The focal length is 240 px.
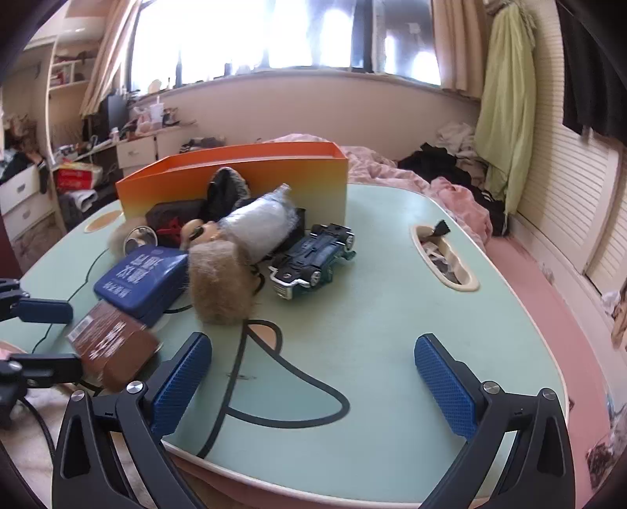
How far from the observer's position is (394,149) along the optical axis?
1228 mm

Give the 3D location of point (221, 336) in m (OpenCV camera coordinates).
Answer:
(-0.050, 0.038, 0.122)

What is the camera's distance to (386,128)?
1175 mm

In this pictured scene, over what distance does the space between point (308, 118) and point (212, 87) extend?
70.8cm

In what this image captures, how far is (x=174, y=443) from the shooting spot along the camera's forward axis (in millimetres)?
69

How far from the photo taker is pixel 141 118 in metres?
1.192

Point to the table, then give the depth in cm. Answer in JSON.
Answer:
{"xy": [372, 333], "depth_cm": 12.8}

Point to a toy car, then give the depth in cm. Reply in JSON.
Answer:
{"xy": [313, 258], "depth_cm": 14.6}

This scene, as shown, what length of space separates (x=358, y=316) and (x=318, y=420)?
68mm

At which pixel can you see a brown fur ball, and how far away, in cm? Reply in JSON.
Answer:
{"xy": [220, 285], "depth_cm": 11.6}

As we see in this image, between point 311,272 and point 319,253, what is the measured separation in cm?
1.9

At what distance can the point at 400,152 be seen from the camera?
1227 mm

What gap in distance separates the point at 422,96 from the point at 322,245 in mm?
1428

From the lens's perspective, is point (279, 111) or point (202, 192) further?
point (279, 111)

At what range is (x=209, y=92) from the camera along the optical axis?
46.75 inches

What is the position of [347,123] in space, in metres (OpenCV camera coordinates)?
(0.195, -0.823, 1.210)

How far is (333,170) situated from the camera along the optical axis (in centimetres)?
19.4

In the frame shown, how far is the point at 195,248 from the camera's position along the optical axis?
0.120 meters

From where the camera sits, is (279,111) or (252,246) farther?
(279,111)

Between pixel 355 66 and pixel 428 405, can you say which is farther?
pixel 355 66

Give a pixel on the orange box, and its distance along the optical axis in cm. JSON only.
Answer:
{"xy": [281, 171], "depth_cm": 18.9}
